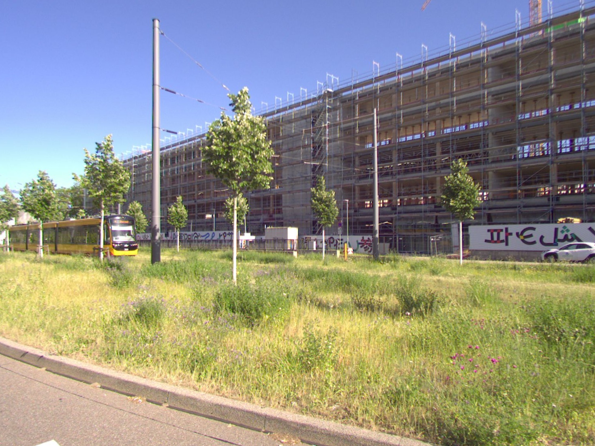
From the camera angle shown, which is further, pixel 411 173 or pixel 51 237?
pixel 411 173

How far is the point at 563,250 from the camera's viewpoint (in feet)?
90.6

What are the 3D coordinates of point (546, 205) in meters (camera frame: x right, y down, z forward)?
(22.73, -1.52, 37.36)

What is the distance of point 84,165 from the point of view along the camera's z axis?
60.9ft

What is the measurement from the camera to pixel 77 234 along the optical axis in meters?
34.2

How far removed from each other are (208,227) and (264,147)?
6480 centimetres

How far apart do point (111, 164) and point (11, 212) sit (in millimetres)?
20364

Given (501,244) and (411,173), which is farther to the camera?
(411,173)

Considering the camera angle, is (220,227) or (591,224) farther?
(220,227)

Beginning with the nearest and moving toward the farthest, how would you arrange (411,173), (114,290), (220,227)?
(114,290) → (411,173) → (220,227)

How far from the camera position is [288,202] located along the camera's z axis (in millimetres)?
60185

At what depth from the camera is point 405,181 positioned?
152 ft

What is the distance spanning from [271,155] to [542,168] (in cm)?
3289

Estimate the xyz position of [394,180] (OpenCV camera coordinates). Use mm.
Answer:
(11002, -4634, 46107)

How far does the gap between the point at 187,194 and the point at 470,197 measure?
62517 mm

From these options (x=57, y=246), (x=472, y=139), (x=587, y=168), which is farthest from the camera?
(x=472, y=139)

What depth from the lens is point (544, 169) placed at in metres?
40.3

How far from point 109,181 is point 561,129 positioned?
133ft

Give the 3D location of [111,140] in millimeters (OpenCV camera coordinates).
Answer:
(-8680, -3716, 18714)

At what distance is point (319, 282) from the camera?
10865mm

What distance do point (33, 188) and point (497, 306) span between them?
89.5 feet

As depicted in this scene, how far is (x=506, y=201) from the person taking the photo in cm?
3967

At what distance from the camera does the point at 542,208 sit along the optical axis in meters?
35.9
